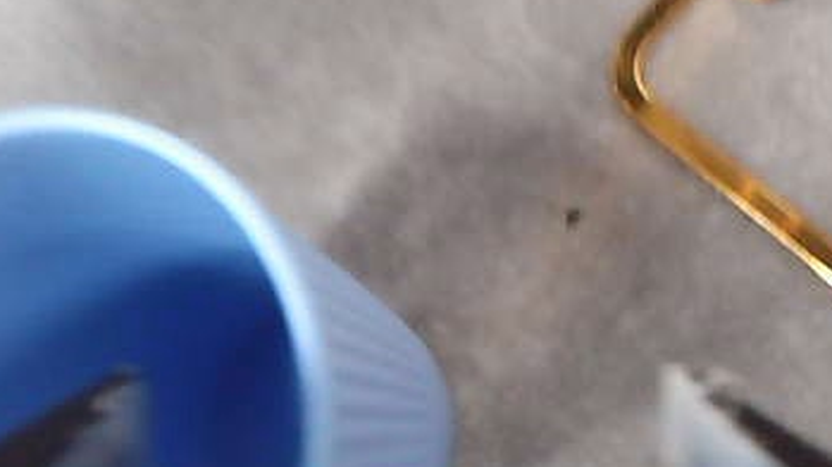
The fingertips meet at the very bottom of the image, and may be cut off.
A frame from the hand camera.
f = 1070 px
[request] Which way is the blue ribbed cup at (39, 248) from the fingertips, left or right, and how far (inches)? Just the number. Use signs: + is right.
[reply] -2.4
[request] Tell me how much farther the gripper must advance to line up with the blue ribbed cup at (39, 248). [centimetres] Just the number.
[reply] 5.2
